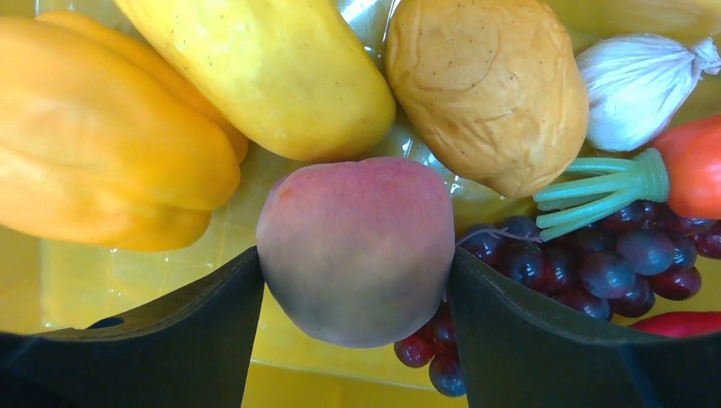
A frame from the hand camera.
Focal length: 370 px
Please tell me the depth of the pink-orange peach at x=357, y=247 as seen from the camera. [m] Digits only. 0.110
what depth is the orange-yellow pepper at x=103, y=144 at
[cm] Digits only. 10.9
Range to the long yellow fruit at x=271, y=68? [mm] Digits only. 116
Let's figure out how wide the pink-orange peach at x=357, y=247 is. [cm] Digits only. 6.5
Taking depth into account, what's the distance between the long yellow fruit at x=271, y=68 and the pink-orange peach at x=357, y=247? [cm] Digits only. 6.3
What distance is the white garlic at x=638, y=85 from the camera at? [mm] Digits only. 137
